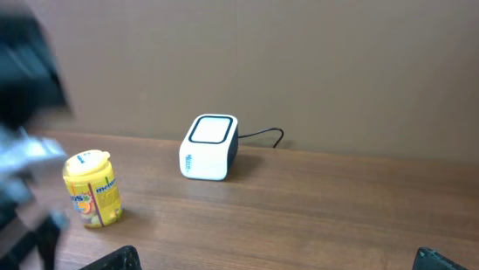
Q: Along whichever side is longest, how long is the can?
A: ~107 mm
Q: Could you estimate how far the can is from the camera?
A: ~363 mm
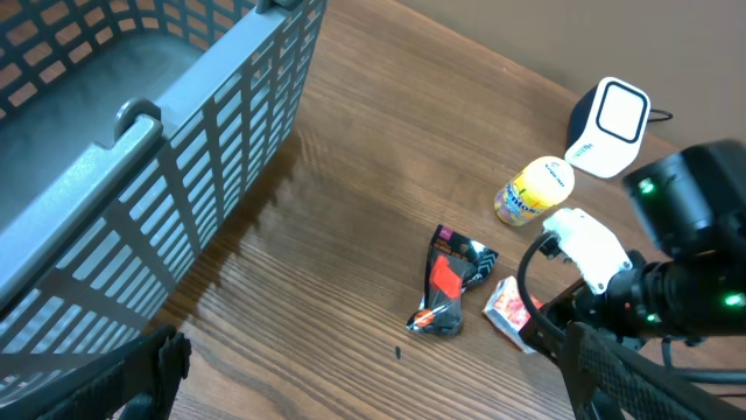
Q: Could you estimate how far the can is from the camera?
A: ~437 mm
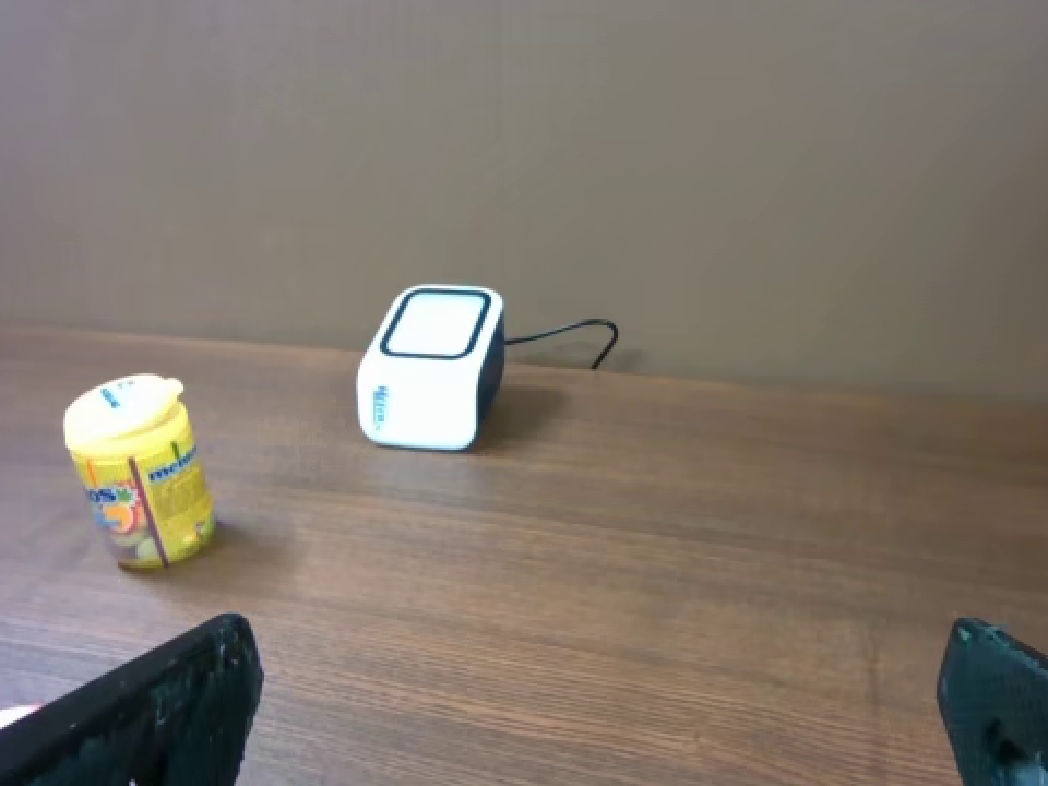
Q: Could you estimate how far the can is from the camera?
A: ~362 mm
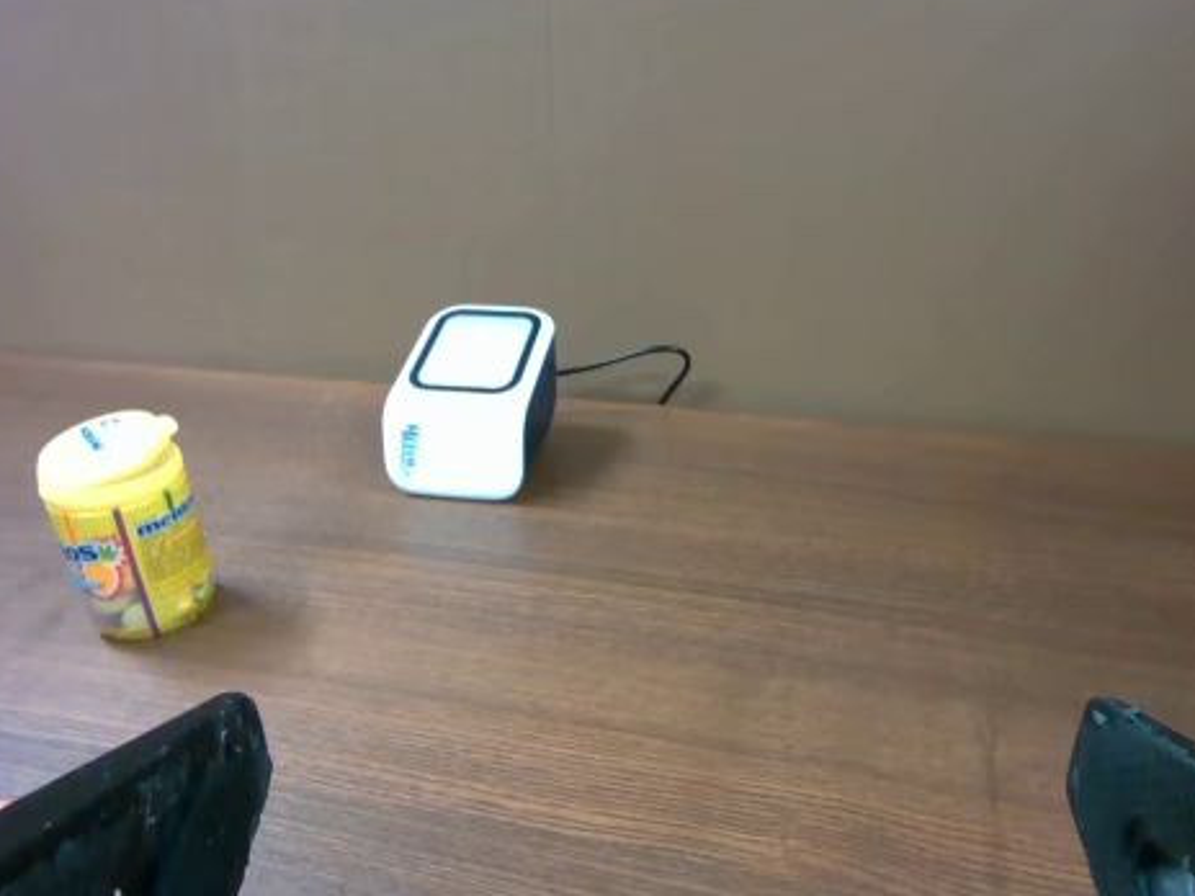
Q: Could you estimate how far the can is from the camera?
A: ~363 mm
